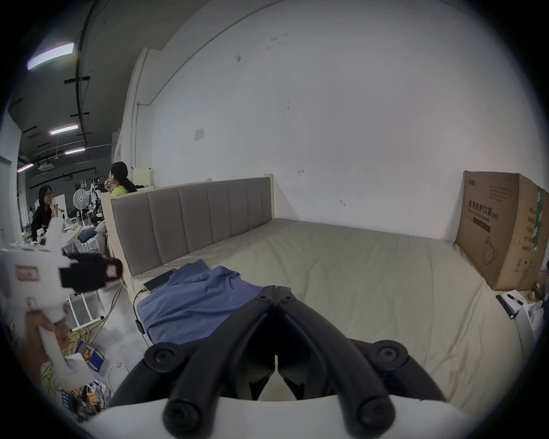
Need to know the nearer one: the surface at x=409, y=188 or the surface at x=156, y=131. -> surface at x=409, y=188
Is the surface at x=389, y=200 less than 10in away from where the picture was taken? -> No.
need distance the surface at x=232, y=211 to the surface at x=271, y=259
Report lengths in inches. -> 17.8
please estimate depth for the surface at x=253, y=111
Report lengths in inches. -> 51.3
